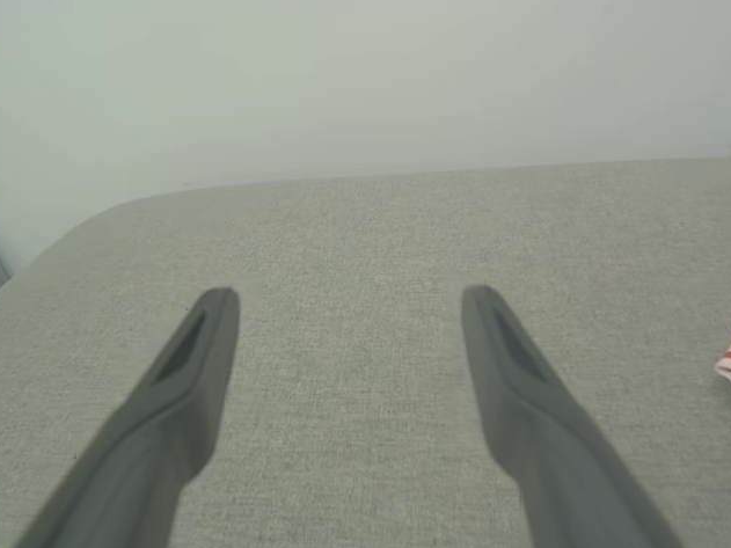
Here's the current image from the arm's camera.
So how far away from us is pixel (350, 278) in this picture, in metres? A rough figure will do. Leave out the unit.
0.35

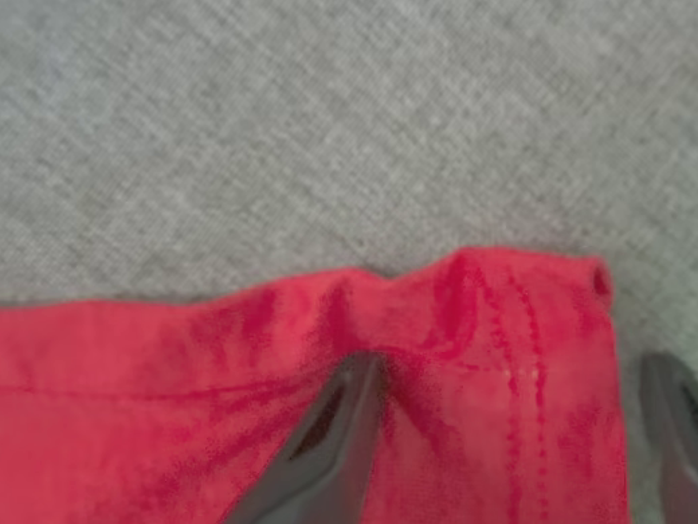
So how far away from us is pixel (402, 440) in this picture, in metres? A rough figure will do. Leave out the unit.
0.09

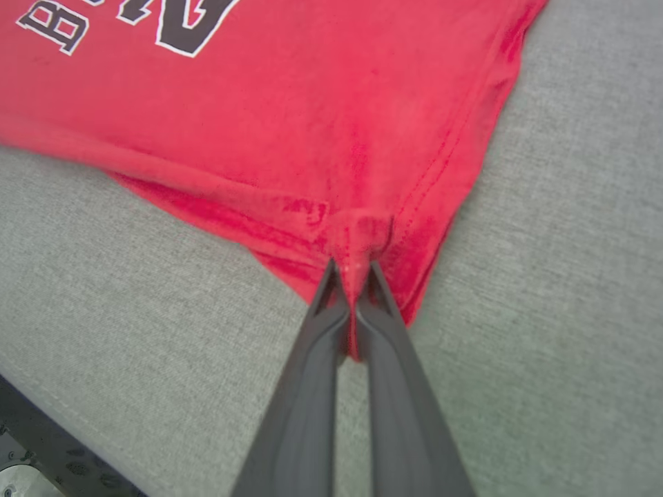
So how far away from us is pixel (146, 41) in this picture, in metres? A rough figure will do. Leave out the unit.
0.18

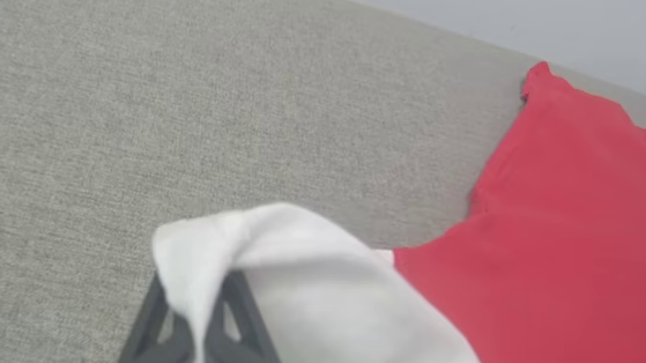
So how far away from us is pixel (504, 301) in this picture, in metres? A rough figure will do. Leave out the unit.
0.25

